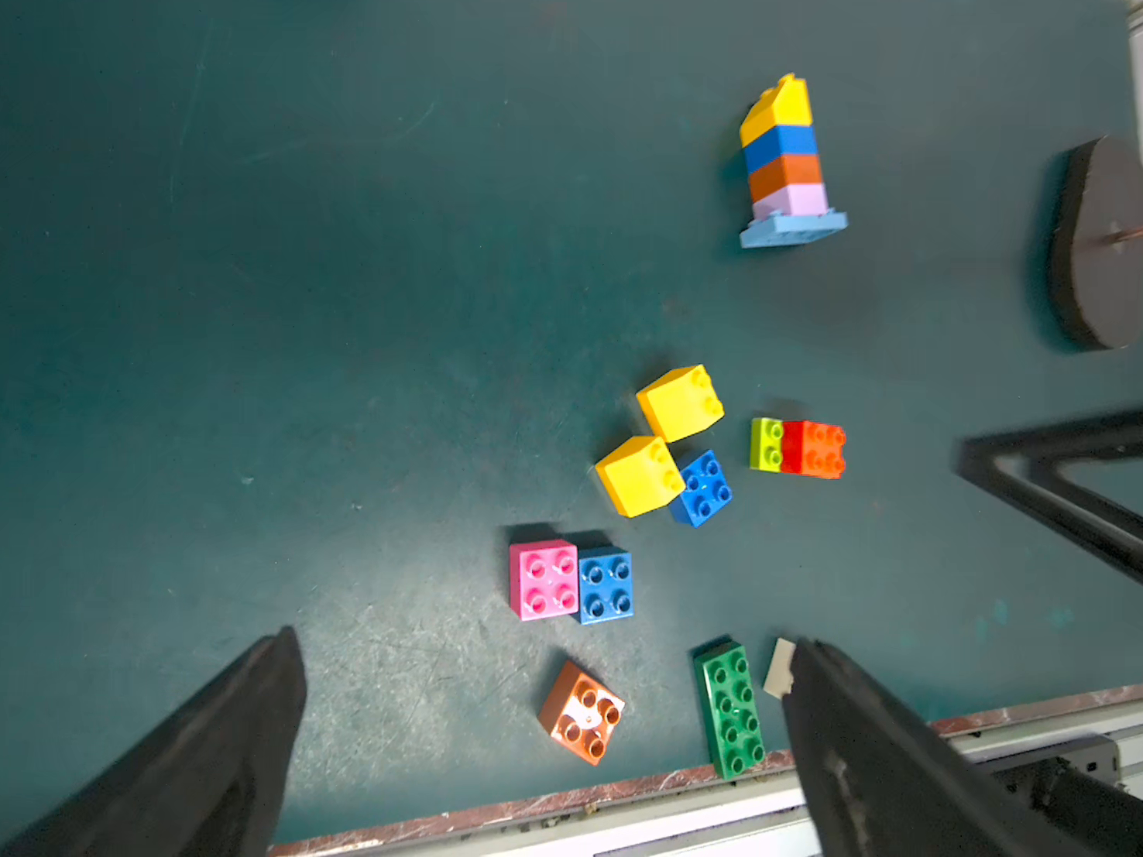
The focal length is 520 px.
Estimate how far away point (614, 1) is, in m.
0.32
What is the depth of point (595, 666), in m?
0.29
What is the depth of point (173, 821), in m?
0.06
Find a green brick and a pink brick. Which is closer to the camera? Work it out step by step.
Green brick: at (722, 668), depth ≈ 30.0 cm
Pink brick: at (541, 564), depth ≈ 25.7 cm
Compare the depths: 25.7 < 30.0
Answer: pink brick
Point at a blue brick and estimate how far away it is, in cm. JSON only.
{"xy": [603, 561], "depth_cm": 27.2}
